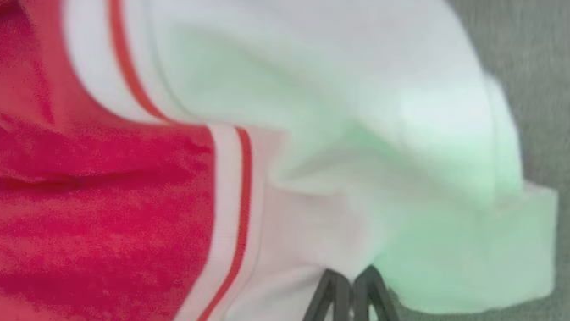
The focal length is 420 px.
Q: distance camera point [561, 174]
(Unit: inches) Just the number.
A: 4.6
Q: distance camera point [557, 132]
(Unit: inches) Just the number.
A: 4.6
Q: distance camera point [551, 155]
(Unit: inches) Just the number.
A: 4.6
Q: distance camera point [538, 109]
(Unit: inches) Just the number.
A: 4.7
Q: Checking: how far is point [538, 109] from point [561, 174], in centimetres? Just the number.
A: 2.1
